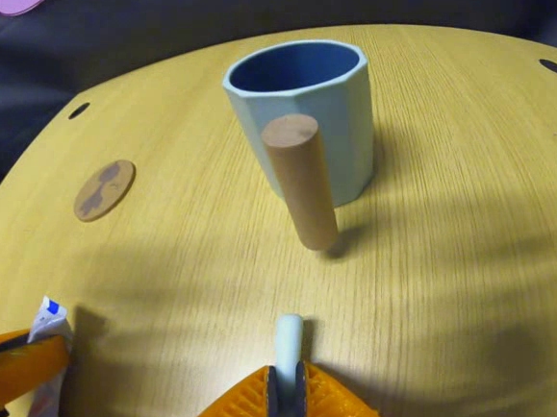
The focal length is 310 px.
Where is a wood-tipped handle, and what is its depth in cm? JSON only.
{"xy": [291, 133], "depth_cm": 10.5}
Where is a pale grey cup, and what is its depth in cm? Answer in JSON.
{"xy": [304, 78], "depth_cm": 18.0}
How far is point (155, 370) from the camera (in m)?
0.17
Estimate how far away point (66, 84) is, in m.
0.48
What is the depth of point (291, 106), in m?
0.13
